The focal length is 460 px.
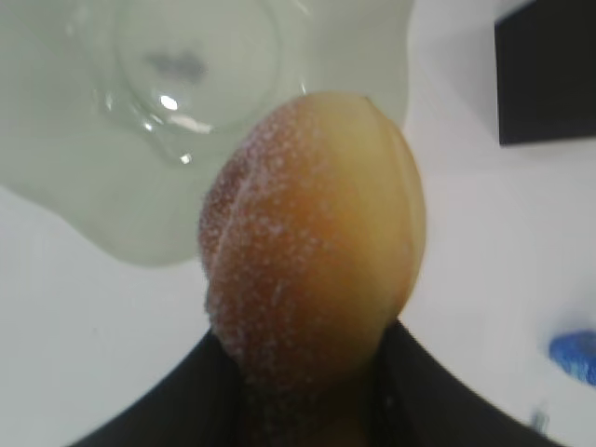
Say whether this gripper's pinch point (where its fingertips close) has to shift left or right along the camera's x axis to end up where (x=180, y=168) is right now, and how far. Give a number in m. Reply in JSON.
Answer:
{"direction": "left", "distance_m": 0.065}

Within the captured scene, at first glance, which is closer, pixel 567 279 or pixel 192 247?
pixel 192 247

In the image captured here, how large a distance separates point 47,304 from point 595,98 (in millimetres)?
298

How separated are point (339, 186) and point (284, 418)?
0.044m

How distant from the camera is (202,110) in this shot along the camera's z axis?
0.848 ft

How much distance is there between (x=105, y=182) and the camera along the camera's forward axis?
26.0 cm

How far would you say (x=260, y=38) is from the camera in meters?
0.259

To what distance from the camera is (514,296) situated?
0.971 feet

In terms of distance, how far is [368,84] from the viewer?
0.725 ft

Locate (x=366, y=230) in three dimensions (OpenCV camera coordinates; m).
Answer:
(0.012, 0.004, 0.082)

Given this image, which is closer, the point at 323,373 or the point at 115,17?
the point at 323,373

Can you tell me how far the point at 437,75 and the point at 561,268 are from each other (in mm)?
148

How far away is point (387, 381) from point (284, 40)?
218mm

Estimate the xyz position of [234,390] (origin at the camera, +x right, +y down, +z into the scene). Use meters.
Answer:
(-0.011, 0.032, 0.080)

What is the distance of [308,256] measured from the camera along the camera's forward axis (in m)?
0.080

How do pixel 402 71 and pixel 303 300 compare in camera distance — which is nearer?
pixel 303 300

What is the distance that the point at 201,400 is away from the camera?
0.073 meters

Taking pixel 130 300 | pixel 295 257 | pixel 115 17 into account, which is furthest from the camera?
pixel 130 300

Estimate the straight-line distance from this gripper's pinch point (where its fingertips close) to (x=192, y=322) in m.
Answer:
0.172

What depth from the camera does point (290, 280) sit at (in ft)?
0.264

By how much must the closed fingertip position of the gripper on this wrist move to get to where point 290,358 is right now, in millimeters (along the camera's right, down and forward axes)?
(-4, -5, -39)

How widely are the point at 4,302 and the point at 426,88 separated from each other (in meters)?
0.274

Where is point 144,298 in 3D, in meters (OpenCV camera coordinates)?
(-0.090, 0.053, 0.271)

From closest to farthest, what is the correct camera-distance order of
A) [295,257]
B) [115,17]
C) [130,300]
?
[295,257]
[115,17]
[130,300]

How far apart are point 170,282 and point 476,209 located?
0.192 meters

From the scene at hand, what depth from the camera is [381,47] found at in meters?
0.217

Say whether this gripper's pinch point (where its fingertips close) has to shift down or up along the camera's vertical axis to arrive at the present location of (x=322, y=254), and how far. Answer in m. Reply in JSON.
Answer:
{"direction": "up", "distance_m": 0.024}
